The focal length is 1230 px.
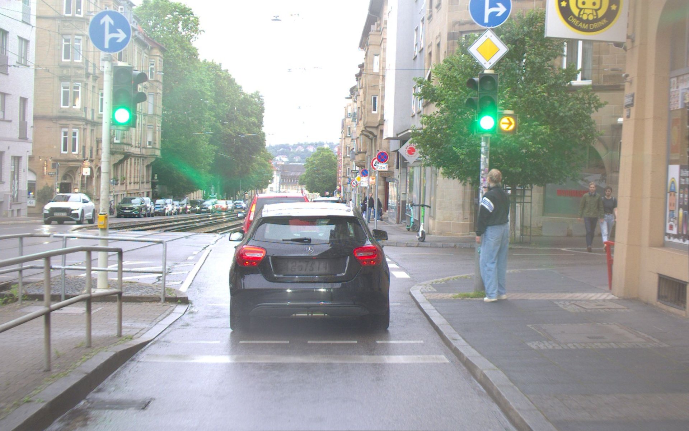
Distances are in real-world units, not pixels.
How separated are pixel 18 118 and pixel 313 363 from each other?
64071 mm

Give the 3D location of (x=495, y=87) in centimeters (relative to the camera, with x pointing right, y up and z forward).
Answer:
(438, 349, 3509)

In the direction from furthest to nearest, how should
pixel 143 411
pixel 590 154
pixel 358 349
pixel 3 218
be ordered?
pixel 3 218, pixel 590 154, pixel 358 349, pixel 143 411

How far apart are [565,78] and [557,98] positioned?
68 centimetres

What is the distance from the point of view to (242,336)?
13.0 meters

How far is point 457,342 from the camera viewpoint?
1227cm

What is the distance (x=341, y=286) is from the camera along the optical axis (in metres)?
12.8

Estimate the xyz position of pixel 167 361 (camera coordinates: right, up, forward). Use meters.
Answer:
(-1.61, -1.38, 11.34)

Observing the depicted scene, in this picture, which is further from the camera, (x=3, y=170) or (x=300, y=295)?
(x=3, y=170)

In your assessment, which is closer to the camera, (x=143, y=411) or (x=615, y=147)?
(x=143, y=411)

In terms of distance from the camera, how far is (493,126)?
35.9 metres

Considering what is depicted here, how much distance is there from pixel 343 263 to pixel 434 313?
3.44 meters

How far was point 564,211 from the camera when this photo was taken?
41.4 metres

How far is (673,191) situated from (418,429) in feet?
27.4

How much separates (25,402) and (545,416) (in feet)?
11.2

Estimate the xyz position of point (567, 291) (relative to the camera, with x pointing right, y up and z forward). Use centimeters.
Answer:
(320, -114, 1746)

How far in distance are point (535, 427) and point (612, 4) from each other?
9.41 meters

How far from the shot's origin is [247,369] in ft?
35.3

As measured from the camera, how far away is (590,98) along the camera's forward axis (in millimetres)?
36009

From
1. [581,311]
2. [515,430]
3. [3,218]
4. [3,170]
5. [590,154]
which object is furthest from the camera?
[3,170]

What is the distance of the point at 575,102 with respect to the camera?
3555 cm

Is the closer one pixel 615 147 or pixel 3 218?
pixel 615 147

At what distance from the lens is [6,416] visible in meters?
7.68
